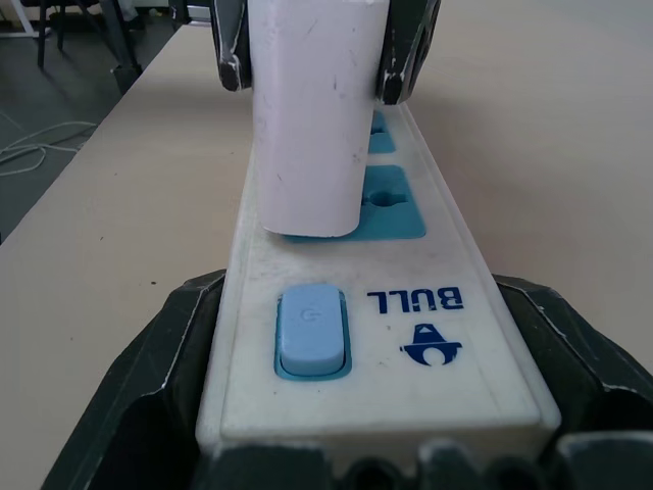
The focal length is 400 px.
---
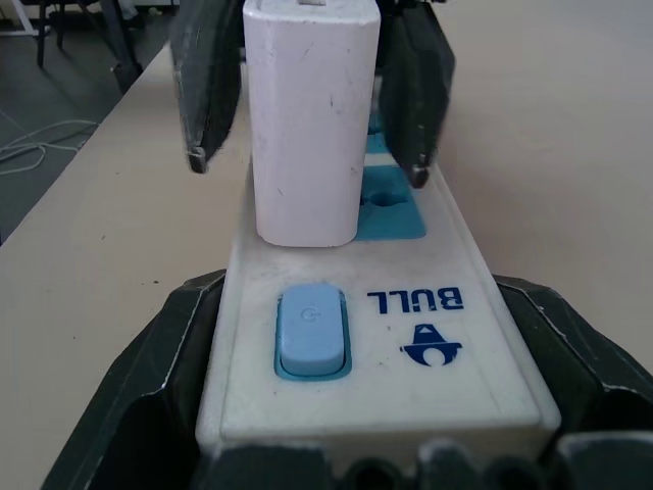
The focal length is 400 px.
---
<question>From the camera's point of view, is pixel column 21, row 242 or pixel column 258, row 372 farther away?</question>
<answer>Pixel column 21, row 242.</answer>
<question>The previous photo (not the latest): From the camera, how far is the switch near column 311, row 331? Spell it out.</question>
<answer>Seven centimetres.</answer>
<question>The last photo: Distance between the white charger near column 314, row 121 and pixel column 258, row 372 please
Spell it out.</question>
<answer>Five centimetres.</answer>
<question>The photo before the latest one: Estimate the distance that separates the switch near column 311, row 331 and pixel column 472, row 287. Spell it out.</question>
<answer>Three centimetres.</answer>
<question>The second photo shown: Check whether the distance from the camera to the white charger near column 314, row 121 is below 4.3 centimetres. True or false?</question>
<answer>False.</answer>
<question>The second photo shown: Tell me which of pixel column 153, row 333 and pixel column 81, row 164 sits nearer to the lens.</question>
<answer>Pixel column 153, row 333.</answer>
